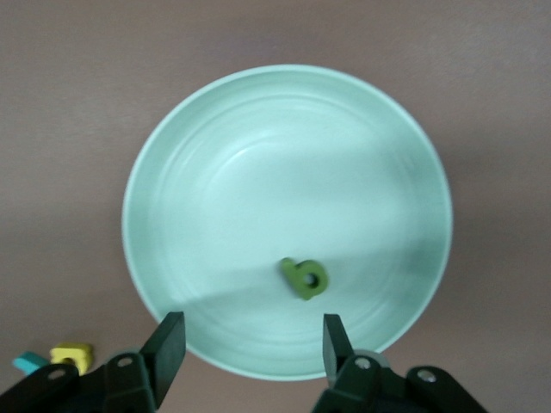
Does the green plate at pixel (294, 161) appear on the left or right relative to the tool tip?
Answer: right
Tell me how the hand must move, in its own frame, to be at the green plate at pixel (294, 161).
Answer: 2.2 cm to the right / 8.3 cm up / 5.9 cm forward
